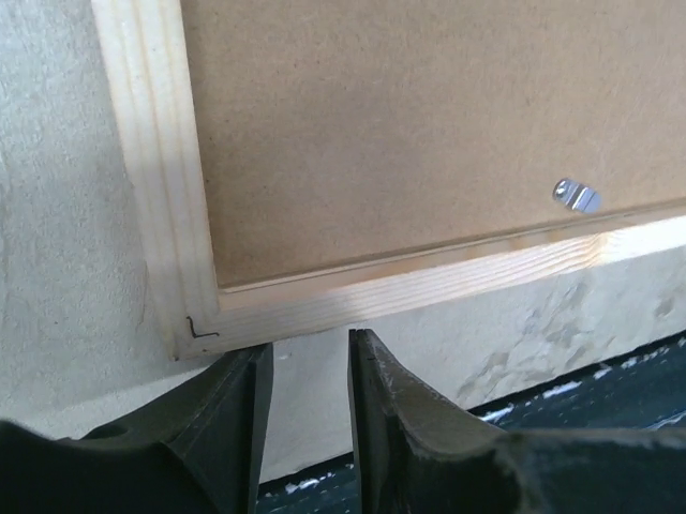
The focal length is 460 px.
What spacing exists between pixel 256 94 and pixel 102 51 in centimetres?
3.5

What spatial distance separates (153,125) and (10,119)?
30mm

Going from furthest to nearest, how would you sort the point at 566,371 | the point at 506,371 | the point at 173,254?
the point at 566,371 → the point at 506,371 → the point at 173,254

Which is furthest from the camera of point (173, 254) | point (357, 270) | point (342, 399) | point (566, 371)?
point (566, 371)

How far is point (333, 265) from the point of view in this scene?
0.480ft

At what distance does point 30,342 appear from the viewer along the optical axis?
12.1 centimetres

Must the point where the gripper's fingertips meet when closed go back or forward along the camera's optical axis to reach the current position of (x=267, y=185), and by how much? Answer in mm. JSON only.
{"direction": "back", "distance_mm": 22}

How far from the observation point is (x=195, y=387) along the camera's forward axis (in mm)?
94

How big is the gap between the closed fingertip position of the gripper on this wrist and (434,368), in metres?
0.068

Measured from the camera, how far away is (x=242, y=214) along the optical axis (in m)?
0.126

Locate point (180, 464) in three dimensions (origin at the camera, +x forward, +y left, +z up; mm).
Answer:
(63, 23, -29)

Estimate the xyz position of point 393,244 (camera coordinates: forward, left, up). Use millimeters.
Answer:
(151, -17, 4)

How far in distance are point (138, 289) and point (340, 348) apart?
72mm

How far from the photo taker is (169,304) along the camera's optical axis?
12.3 centimetres

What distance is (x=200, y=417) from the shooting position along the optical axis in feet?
0.255

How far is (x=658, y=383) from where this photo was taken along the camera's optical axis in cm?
27.0

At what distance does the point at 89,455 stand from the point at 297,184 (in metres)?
0.097

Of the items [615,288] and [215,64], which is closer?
[215,64]

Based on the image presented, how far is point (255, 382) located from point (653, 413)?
0.276 m

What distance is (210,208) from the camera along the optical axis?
12.2 centimetres

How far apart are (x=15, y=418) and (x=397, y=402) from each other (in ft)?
0.379

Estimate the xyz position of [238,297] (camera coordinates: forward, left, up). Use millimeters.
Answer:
(134, 31, -12)

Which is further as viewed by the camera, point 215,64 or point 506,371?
point 506,371

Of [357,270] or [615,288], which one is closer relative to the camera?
[357,270]

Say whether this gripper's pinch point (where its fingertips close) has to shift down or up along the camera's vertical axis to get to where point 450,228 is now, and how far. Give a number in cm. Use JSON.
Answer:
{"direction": "up", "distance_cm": 3.6}

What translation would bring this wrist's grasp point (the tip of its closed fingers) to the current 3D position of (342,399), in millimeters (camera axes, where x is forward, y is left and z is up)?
(30, -10, -29)

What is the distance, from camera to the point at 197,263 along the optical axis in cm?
12.1
